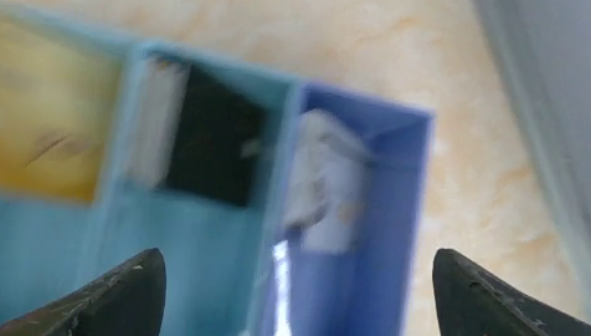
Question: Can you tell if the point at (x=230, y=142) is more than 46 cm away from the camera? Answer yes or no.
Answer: No

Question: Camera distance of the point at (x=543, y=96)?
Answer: Roughly 38.9 cm

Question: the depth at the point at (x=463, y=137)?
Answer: Roughly 36.4 cm

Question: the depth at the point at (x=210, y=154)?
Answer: Roughly 27.2 cm

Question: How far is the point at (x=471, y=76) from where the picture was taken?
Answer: Roughly 36.9 cm

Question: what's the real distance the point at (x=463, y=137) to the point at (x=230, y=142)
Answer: Roughly 16.8 cm

